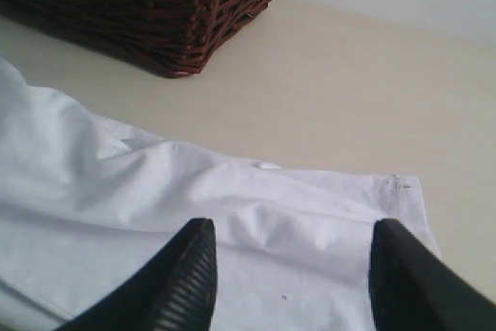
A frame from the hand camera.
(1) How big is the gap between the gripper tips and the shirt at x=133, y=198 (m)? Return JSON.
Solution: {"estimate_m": 0.231}
